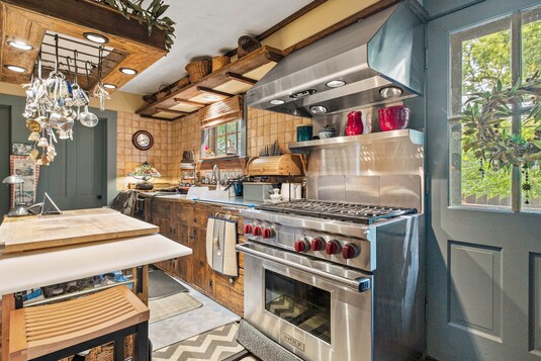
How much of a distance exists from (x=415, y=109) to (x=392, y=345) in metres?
1.47

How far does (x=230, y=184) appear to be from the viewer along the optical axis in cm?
333

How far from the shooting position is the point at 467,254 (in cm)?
171

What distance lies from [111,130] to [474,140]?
15.1 feet

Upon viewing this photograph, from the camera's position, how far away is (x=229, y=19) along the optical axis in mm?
2446

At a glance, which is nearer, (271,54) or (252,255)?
(252,255)

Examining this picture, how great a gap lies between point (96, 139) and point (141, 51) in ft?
10.7

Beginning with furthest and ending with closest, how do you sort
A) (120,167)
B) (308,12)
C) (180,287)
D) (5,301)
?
(120,167)
(180,287)
(308,12)
(5,301)

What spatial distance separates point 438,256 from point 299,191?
3.87ft

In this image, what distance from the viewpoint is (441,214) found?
5.96 feet

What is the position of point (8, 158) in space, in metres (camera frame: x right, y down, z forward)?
(-3.34, -0.29, 3.67)

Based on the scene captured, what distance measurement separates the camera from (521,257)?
4.97 ft

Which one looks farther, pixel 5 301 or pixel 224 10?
pixel 224 10

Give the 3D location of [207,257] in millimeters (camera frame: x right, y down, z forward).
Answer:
(-602, 739, 2746)

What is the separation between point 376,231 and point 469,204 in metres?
0.79

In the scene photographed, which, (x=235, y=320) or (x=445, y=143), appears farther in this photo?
(x=235, y=320)

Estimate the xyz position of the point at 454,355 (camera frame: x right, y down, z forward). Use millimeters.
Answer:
(1143, 1085, 1745)

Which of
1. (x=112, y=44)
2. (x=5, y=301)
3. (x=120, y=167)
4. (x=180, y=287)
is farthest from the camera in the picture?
(x=120, y=167)

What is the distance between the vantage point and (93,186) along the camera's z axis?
4.42 metres

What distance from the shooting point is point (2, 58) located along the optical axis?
5.97ft

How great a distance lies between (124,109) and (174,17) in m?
2.59

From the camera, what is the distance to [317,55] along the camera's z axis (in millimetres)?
1909

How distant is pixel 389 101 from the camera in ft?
6.65
